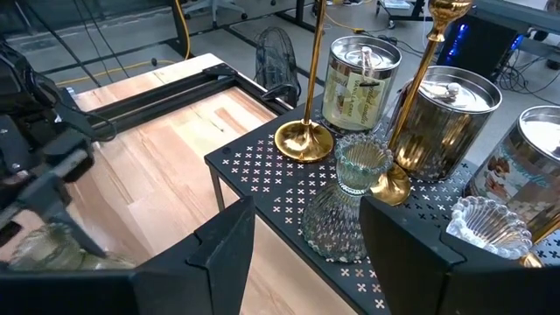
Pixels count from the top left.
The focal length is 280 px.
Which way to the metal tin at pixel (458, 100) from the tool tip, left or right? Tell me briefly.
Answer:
Right, no doubt.
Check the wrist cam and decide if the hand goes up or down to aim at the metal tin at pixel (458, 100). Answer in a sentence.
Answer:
I'd say up.
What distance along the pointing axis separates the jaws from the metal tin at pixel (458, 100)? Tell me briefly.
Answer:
Roughly 16.1 centimetres.
